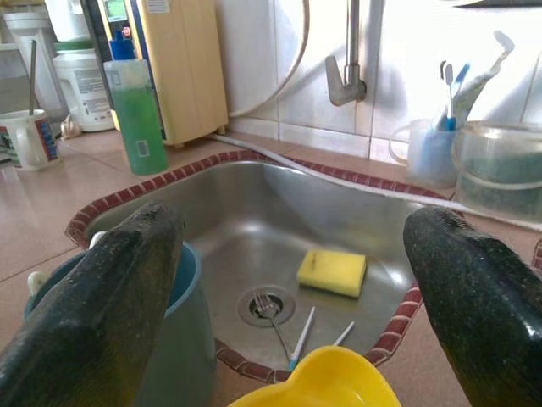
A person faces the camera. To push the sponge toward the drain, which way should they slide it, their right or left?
Right

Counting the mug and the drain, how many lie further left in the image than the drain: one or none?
One

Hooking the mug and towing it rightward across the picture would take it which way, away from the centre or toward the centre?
Toward the centre

